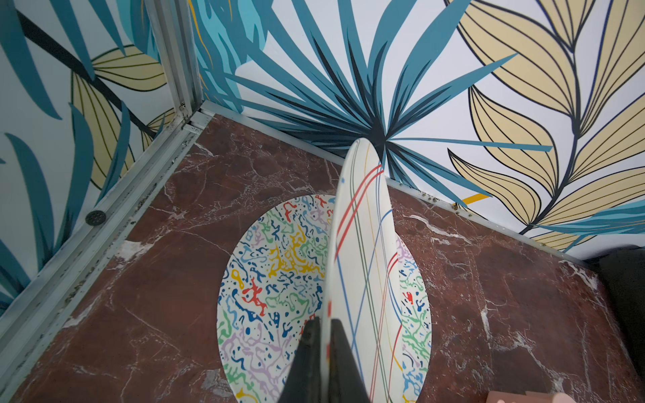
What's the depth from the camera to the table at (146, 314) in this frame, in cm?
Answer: 21.6 cm.
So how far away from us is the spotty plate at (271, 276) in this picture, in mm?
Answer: Maybe 260 mm.
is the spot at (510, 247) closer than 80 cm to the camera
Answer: yes
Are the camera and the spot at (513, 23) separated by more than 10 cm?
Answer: yes
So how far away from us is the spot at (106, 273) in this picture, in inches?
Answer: I'd estimate 8.7 in.
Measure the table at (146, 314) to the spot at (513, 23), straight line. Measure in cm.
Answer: ~44.8 cm
